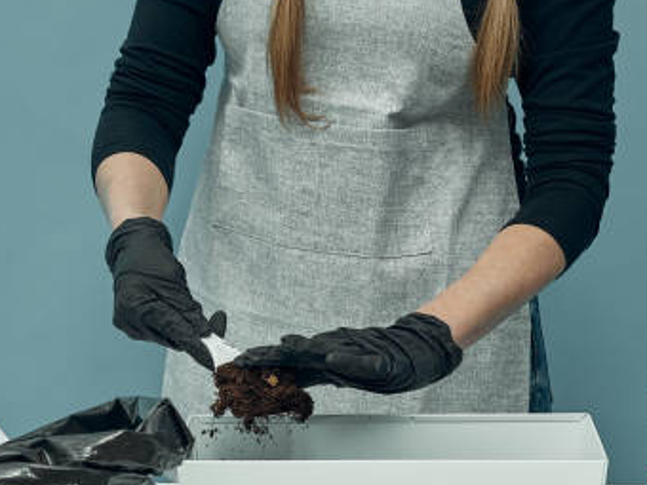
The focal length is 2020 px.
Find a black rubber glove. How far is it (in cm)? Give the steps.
Pixel: (366, 356)
Endpoints: (235, 362), (463, 352)
Apparent size = √((463 - 235)² + (362 - 352)²) = 228 px
Physical size ≈ 20.6 cm
Distance = focal length × physical size / apparent size = 2020 × 20.6 / 228 = 182.5 cm
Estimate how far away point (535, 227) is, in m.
2.047
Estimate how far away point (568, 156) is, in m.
2.086
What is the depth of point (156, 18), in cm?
215.3
